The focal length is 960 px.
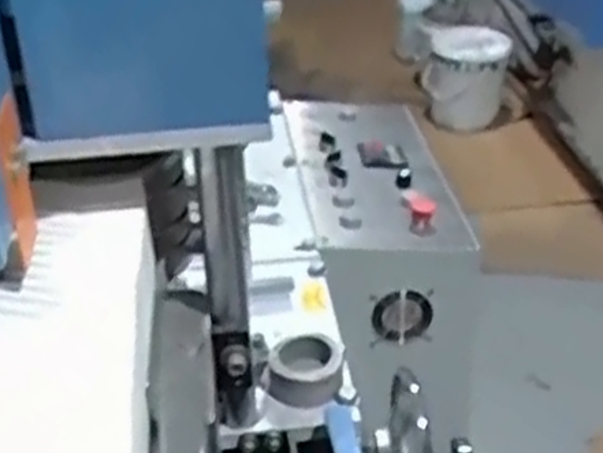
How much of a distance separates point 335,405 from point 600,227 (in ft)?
6.118

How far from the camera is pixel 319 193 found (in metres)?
1.397

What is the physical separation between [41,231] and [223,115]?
18.5cm

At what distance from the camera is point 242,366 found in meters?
0.883

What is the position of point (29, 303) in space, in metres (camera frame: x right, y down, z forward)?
(-0.204, 0.058, 0.717)

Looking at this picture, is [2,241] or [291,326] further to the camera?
[291,326]

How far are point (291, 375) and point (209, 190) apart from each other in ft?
0.827

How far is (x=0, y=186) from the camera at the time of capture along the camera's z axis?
2.224ft

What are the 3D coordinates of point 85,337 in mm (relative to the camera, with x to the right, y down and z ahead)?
(-157, 80, 693)

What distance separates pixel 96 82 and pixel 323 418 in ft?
1.287

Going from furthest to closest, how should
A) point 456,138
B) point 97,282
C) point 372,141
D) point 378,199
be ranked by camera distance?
point 456,138
point 372,141
point 378,199
point 97,282

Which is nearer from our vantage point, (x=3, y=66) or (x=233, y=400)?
(x=3, y=66)

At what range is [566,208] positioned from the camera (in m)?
2.646

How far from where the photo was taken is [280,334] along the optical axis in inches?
42.27

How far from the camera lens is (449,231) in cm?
131.7

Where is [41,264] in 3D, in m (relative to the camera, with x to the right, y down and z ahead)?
(-0.206, 0.030, 0.758)

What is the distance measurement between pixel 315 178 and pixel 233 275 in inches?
21.79

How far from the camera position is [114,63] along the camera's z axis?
86.4 centimetres

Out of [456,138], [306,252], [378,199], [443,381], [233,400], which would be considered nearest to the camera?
[233,400]

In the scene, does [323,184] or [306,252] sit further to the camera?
[323,184]

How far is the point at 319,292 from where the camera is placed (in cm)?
115.0

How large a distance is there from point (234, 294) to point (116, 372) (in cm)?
23.0

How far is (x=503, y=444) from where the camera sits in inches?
73.82
